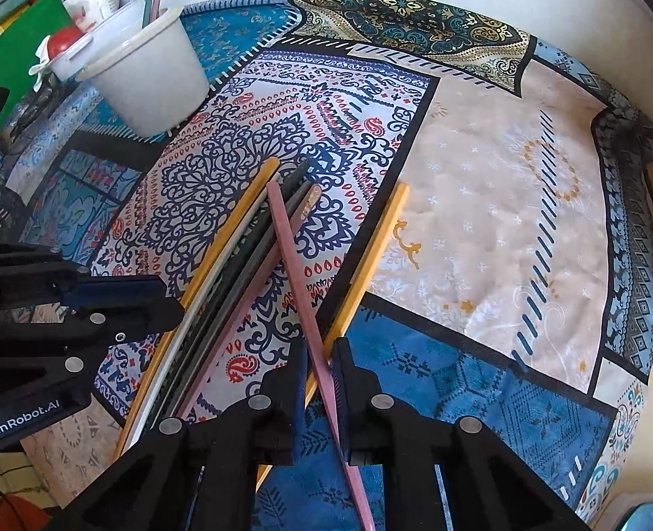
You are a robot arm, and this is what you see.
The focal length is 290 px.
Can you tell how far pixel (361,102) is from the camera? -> 185 millimeters.
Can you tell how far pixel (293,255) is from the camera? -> 136 millimeters.
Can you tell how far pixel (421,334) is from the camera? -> 129 millimeters.
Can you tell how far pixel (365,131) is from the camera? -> 173 millimeters.
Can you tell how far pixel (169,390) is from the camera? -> 127 millimeters.
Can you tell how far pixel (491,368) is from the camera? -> 119 millimeters.
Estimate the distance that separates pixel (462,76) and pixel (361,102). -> 106 millimeters.
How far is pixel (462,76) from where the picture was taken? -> 191 millimeters.
